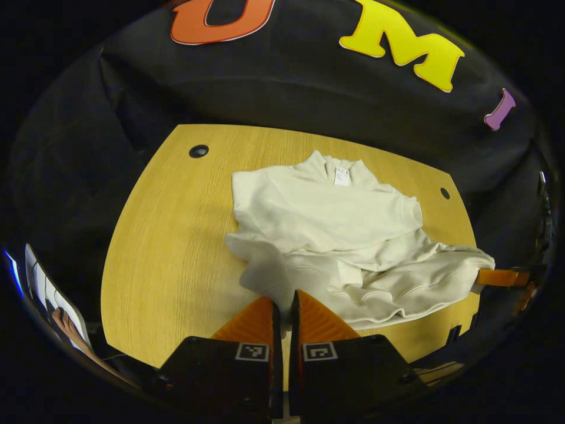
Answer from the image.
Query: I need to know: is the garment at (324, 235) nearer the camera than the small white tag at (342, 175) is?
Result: yes
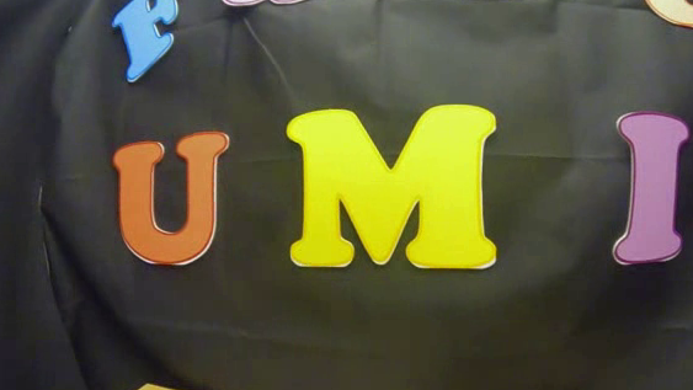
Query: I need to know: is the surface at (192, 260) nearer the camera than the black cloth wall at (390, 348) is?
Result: no
